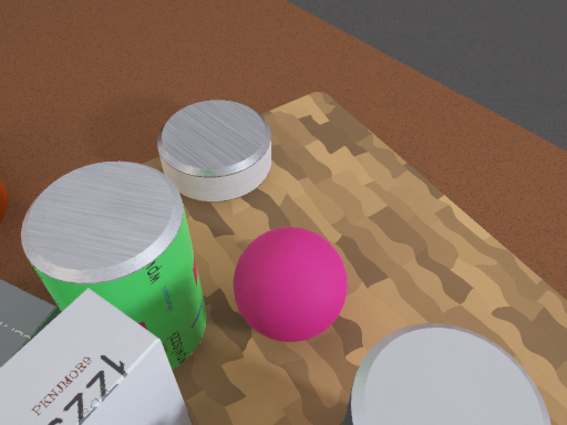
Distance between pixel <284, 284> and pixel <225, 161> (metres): 0.129m
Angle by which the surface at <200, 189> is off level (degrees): 90°
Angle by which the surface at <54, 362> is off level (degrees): 0°
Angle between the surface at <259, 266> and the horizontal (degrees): 34°
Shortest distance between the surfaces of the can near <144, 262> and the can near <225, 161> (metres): 0.065m
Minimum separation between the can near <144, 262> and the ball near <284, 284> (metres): 0.019m
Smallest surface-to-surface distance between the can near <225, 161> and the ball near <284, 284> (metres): 0.068m
